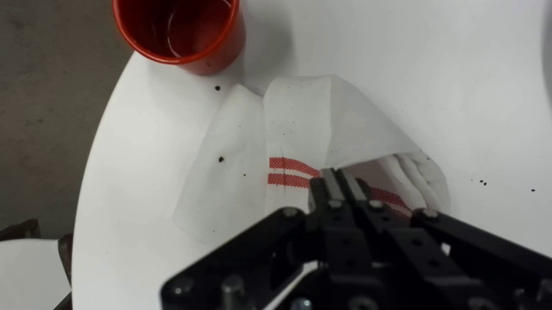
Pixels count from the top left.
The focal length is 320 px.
Q: Which is farther out, point x=16, y=84 or point x=170, y=20?
A: point x=16, y=84
Q: For this image, is point x=236, y=207 less than 200 millimetres away from the camera? Yes or no?
A: No.
Q: I need to know which is nearer the camera, point x=42, y=149 or point x=205, y=39.
A: point x=205, y=39
Q: What depth would a depth sensor at the camera report for point x=491, y=160, in millimeters?
A: 290
